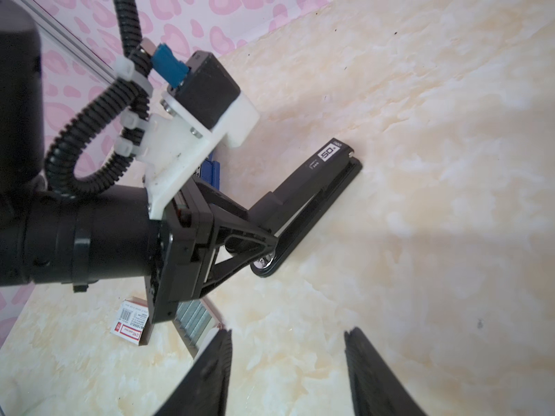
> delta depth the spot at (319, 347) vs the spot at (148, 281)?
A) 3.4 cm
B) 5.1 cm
A) 3.4 cm
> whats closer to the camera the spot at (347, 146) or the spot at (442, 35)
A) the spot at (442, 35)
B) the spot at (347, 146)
B) the spot at (347, 146)
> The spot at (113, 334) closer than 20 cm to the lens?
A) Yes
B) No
B) No
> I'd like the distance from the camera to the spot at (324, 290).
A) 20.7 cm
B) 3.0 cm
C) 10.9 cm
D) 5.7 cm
A) 20.7 cm
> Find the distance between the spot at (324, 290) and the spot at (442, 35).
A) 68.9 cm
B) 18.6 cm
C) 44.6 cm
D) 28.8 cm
D) 28.8 cm
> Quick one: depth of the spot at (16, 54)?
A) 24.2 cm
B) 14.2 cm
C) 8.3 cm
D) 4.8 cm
C) 8.3 cm
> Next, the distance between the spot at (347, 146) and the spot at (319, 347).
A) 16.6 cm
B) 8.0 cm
A) 16.6 cm
